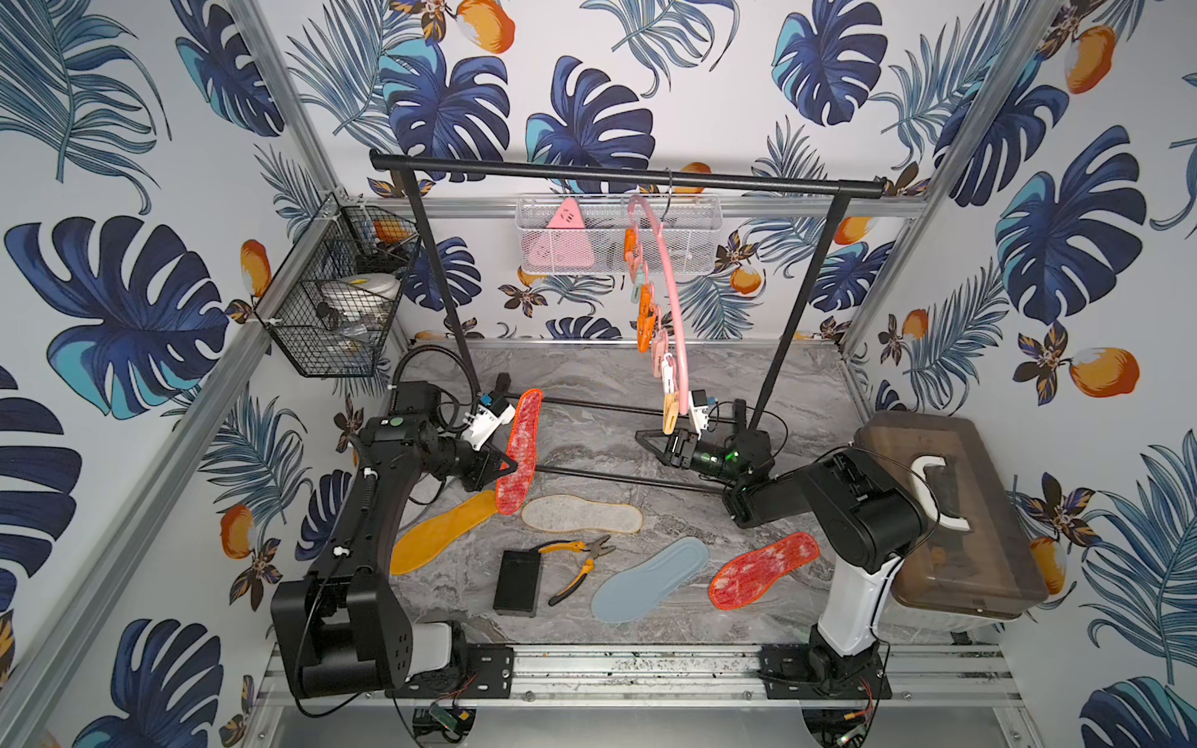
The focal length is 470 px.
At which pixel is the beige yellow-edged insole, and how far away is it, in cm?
(551, 513), 93.0 cm
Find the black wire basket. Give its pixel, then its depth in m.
(326, 305), 0.857 m
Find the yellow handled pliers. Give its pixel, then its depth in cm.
(597, 547), 88.4 cm
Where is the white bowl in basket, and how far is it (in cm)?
(365, 297), 81.3 cm
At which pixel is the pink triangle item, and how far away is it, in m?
(560, 245), 0.897 m
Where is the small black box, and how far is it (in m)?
(515, 593), 0.808 m
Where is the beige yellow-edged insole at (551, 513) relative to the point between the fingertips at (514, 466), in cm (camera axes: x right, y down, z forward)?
5.0, 11.4, 12.6
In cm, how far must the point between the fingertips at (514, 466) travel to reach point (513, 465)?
0.9
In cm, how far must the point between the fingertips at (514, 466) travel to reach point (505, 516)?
17.9
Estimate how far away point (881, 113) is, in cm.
83.2
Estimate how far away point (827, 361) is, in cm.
120.4
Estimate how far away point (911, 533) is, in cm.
52.4
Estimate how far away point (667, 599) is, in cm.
83.1
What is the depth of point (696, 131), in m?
0.86
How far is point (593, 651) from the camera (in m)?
0.79
